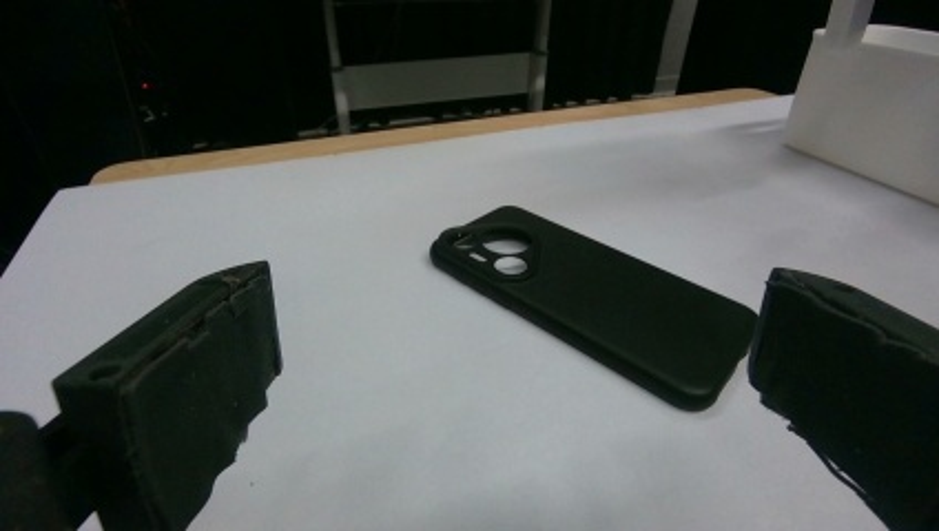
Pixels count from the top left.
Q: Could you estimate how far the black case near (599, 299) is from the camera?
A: 23.8 cm.
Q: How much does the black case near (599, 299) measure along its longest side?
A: I make the black case near (599, 299) about 15.9 cm.
